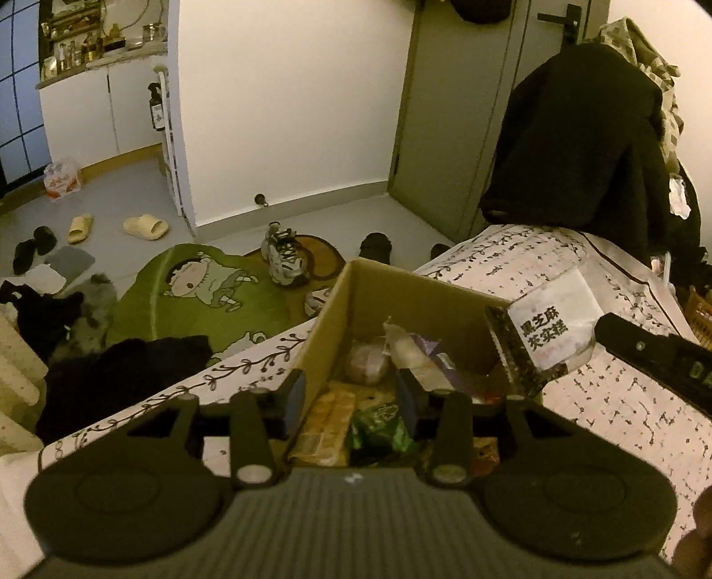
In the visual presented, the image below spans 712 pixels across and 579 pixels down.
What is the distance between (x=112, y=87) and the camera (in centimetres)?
132.3

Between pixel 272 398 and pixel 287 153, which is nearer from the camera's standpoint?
pixel 272 398

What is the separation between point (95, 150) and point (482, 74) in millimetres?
2175

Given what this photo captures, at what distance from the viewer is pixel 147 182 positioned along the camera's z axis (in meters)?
1.477

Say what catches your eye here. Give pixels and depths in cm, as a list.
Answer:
- green cartoon rug (194, 294): 95.7 cm
- patterned bedspread (615, 401): 27.2 cm
- closed door (459, 110): 108.8 cm
- big black coat (575, 146): 40.2 cm
- open cardboard box (378, 289): 26.8 cm
- purple-and-white packet (418, 352): 24.8 cm

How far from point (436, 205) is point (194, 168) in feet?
3.157

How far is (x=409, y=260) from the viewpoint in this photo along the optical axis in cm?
121.2

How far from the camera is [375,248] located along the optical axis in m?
1.157

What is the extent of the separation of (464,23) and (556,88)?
793 millimetres

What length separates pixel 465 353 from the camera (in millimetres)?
281

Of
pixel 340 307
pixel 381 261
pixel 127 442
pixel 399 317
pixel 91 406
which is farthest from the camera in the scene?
pixel 381 261

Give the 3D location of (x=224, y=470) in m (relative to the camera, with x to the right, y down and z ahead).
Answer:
(-0.100, 0.137, 0.212)

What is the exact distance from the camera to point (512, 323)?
0.179 m

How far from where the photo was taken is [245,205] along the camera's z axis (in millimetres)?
1195

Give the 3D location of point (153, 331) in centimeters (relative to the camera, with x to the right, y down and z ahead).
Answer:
(-58.1, 11.9, 82.5)

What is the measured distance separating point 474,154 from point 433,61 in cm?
43.0

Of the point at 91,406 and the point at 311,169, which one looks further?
the point at 311,169

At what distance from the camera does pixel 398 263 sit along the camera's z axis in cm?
119.0
